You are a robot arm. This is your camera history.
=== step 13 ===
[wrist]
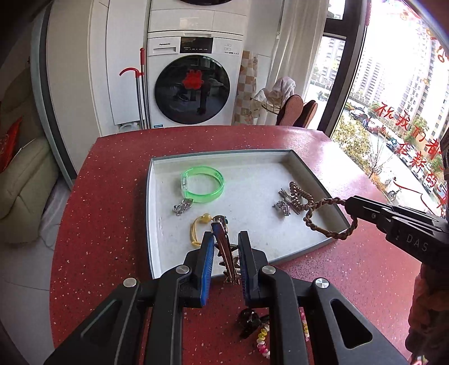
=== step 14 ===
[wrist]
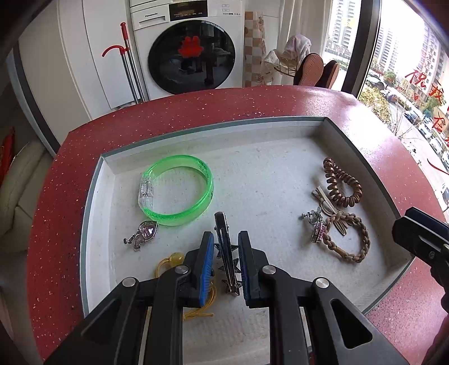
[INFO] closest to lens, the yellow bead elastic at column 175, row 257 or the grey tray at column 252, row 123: yellow bead elastic
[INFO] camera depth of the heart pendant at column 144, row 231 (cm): 13.7
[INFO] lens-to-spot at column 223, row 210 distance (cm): 15.4
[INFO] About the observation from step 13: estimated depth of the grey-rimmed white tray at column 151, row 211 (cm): 22.8
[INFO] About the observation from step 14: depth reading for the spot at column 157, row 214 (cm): 13.6
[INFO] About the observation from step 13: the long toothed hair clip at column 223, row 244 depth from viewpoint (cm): 12.5
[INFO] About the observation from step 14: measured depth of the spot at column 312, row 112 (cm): 26.5
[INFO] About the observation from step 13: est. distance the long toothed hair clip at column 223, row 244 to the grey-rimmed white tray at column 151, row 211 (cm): 14.6
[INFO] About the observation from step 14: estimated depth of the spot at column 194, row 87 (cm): 91.2
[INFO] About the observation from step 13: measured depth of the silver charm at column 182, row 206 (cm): 25.2
